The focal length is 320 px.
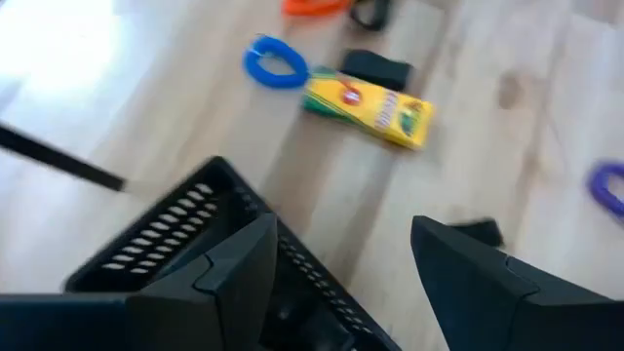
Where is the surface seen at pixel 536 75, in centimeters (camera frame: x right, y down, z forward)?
(18.6, -8.5, 26.1)

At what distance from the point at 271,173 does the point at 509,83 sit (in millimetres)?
209

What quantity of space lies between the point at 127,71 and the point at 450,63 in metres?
0.272

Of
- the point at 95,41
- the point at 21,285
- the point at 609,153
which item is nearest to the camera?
the point at 21,285

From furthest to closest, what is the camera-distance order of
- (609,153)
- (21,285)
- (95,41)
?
(95,41), (609,153), (21,285)

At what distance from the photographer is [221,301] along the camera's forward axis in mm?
60

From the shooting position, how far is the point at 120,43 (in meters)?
0.270

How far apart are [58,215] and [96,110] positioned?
0.285 feet

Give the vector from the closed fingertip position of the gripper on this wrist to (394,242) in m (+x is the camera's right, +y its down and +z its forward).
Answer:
(0.047, 0.027, 0.117)

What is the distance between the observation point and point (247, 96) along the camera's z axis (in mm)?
257

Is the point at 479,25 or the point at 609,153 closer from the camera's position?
the point at 609,153

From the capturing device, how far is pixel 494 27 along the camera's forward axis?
27.3cm

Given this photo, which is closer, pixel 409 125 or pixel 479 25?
pixel 409 125

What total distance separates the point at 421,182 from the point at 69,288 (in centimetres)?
22.9

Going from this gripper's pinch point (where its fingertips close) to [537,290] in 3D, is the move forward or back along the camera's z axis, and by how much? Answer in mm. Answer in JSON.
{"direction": "back", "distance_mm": 51}

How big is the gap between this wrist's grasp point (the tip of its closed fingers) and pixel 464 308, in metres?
0.045

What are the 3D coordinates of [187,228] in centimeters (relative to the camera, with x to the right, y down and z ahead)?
(-8.5, 3.4, 21.1)

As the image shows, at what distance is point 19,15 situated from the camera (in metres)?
0.278

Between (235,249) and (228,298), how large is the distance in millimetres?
16

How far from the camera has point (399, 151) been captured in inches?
9.61

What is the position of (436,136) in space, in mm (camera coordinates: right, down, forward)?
(96, -33, 247)

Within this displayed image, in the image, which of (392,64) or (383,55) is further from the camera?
(383,55)

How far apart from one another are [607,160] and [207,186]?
0.297 m

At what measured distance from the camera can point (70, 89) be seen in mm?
259

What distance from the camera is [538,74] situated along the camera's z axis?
0.261 metres

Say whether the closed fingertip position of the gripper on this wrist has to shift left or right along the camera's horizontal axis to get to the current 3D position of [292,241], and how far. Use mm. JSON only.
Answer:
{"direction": "left", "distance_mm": 22}

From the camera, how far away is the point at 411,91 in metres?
0.257
